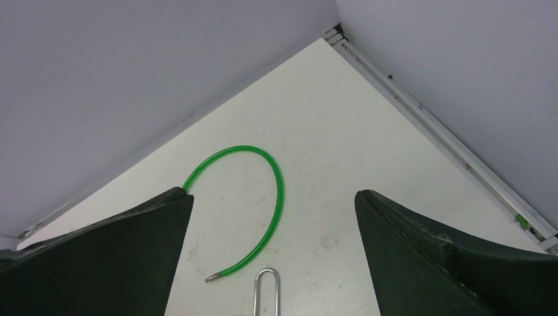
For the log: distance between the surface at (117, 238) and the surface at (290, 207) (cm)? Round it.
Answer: Approximately 49 cm.
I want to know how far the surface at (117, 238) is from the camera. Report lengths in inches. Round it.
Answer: About 3 in from the camera.
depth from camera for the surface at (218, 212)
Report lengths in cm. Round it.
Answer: Depth: 63 cm.
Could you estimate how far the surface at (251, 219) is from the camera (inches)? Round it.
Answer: That's 23 in.
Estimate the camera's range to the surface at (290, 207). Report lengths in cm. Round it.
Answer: I'd say 56 cm.
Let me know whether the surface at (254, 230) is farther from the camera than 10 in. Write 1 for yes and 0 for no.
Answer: 1
